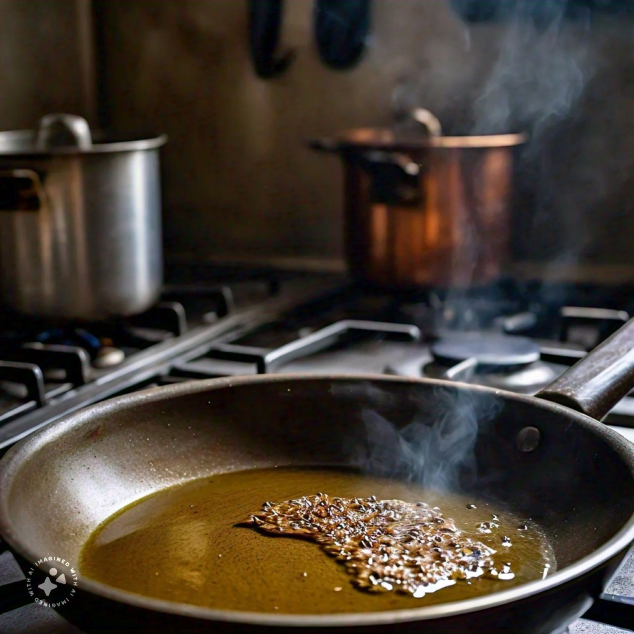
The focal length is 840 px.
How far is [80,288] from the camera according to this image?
979mm

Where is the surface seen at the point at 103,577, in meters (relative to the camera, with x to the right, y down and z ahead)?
(-0.14, 0.17, 0.55)

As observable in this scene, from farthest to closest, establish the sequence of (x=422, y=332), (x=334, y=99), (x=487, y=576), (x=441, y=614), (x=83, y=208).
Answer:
(x=334, y=99), (x=422, y=332), (x=83, y=208), (x=487, y=576), (x=441, y=614)

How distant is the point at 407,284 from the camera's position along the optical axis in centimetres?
119

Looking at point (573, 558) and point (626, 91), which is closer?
point (573, 558)

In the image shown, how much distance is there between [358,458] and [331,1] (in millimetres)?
919

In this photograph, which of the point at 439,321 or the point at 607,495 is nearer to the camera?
the point at 607,495

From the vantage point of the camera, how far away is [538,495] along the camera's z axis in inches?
25.6

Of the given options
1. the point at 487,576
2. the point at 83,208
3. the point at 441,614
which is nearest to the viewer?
the point at 441,614

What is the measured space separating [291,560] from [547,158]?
3.23ft

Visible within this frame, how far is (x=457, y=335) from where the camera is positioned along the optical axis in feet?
3.51

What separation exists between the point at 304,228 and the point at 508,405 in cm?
91

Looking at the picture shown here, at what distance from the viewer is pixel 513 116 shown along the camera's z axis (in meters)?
1.37

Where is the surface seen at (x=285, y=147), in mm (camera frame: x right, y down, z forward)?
(-58, -307, 1522)

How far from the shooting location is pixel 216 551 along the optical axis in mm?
575

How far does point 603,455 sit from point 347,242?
742 mm

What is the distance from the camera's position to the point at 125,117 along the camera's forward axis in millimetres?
1569

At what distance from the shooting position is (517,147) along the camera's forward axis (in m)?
1.31

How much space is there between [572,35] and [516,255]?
36cm

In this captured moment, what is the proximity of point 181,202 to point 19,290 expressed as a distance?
656 millimetres

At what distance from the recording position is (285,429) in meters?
0.76

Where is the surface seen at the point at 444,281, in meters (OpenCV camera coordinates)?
(0.18, -0.05, 1.18)

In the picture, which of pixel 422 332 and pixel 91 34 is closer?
pixel 422 332
